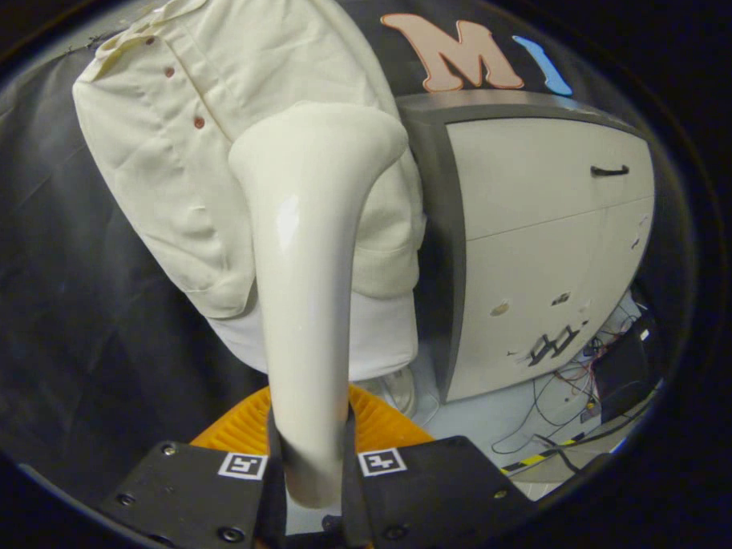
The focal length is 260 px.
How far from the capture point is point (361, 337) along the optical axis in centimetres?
32.7

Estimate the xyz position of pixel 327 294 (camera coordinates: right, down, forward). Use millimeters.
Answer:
(-13, 8, 89)

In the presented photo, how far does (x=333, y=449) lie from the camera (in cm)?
8.8

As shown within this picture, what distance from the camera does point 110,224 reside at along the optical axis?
309 millimetres

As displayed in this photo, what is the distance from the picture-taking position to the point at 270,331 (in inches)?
3.53

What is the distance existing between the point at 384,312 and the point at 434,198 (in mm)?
162

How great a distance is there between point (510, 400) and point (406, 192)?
87.6 cm

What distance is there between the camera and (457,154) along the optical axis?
202 mm

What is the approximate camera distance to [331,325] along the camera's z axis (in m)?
0.090

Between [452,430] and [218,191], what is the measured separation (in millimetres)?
936

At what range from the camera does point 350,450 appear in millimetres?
74

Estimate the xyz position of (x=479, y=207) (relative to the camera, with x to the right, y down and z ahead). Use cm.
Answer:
(11.6, -7.6, 23.7)

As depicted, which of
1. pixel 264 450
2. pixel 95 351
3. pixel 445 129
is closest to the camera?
pixel 264 450

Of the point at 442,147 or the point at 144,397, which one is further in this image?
the point at 144,397

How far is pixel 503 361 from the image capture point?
48.3 cm

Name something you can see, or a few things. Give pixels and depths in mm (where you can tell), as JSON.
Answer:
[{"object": "cream buttoned shirt", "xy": [171, 145], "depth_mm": 179}, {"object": "white cabinet", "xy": [540, 248]}, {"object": "glossy cream plastic garment steamer", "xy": [309, 266], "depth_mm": 87}]

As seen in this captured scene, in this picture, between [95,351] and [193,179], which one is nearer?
[193,179]

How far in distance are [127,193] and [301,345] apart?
0.318 m
